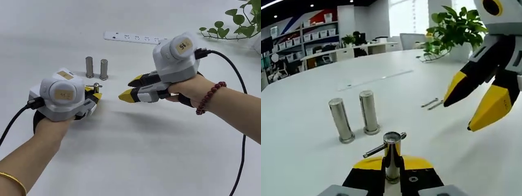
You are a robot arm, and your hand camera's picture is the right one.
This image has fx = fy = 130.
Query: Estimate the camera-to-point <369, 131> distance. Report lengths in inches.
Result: It's about 7.5 inches away.
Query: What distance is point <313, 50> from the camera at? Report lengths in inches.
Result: 155.5 inches from the camera.
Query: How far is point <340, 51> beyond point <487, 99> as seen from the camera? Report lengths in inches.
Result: Point <340, 51> is farther by 95.9 inches.
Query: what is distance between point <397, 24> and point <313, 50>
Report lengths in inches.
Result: Just about 125.0 inches.
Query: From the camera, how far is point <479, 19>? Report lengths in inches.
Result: I'd say 20.7 inches.
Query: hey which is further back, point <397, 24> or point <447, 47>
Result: Point <397, 24> sits farther back.
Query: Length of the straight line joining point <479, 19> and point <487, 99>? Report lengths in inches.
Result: Somewhere around 30.8 inches.
